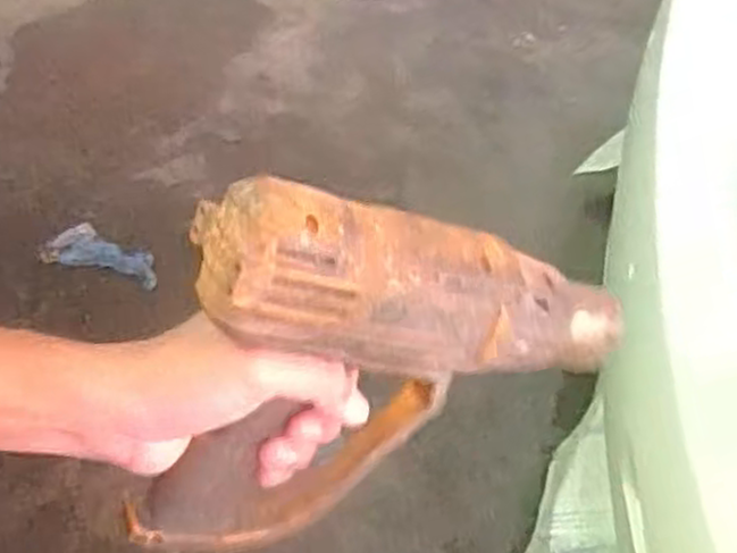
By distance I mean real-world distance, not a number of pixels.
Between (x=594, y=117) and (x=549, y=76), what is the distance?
151 mm

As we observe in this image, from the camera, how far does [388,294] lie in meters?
0.389

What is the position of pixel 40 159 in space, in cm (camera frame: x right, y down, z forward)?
(-73.5, -25.8, 194.7)

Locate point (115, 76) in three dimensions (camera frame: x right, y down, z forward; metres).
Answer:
(-0.591, -0.461, 2.040)

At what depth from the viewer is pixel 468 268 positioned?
0.409 metres

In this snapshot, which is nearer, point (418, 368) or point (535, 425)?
point (418, 368)

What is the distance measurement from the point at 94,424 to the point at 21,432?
0.034m

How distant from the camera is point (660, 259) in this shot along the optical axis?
1020 mm

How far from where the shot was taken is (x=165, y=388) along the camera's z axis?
387 mm

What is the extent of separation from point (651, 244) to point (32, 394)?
82.4 cm

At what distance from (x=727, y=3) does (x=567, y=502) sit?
712 mm

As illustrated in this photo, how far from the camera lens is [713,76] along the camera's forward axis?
1145 mm

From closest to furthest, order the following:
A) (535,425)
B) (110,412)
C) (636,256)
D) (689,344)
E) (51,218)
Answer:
1. (110,412)
2. (689,344)
3. (636,256)
4. (535,425)
5. (51,218)

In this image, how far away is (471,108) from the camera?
2.016 metres

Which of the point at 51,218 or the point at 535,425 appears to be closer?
the point at 535,425

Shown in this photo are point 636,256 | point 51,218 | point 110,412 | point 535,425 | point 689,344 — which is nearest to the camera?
point 110,412

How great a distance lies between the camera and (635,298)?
1015 millimetres

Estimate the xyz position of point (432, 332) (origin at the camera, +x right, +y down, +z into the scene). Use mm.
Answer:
(29, 26, 409)

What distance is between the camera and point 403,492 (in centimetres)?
140.2

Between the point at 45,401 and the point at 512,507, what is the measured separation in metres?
1.125

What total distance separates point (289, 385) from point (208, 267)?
0.064 meters

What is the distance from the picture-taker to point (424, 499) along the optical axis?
1.400 meters

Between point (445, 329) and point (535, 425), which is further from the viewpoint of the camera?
point (535, 425)
